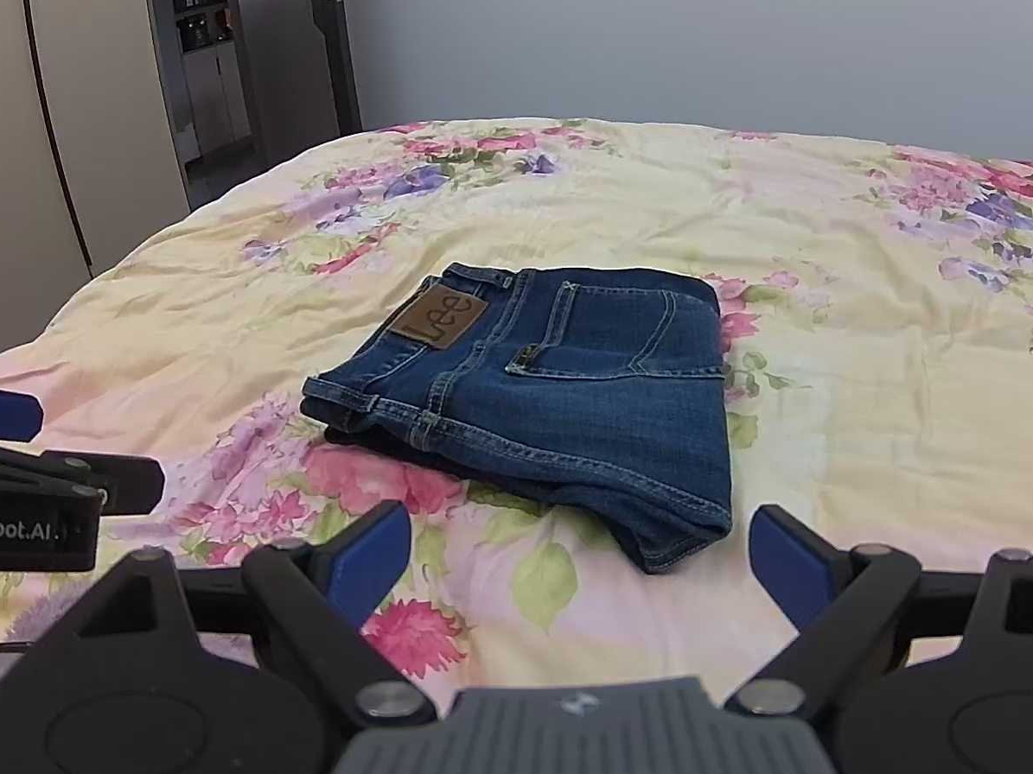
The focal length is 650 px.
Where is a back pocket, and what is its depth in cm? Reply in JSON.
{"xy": [601, 333], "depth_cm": 48.6}
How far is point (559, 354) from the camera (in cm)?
44.3
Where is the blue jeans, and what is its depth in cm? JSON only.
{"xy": [582, 387], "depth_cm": 39.8}
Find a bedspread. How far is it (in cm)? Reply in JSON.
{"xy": [971, 356], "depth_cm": 47.0}
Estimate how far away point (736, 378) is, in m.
0.474
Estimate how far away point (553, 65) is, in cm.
221.7
